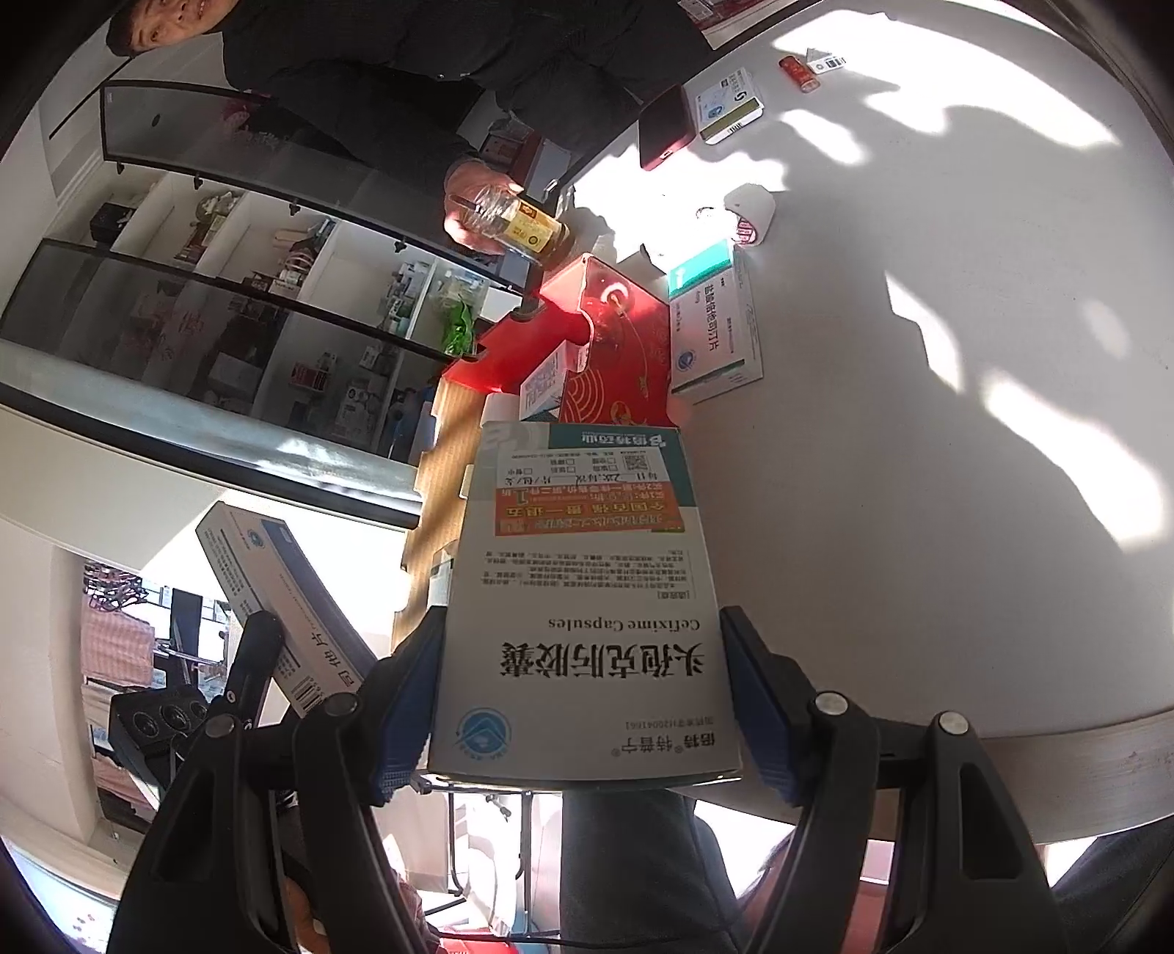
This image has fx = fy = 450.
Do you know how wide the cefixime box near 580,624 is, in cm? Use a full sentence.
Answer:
The width of the cefixime box near 580,624 is 6.9 centimeters.
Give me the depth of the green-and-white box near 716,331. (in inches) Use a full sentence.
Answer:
Relative to the camera, the green-and-white box near 716,331 sits at a depth of 9.8 inches.
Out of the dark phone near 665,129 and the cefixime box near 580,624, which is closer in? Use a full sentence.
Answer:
Of the dark phone near 665,129 and the cefixime box near 580,624, the one in front from the camera's view is the cefixime box.
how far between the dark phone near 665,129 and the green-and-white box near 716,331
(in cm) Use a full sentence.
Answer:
The dark phone near 665,129 and the green-and-white box near 716,331 are 32.1 centimeters apart.
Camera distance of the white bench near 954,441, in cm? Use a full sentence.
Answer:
The estimated depth of the white bench near 954,441 from the camera is 14.1 centimeters.
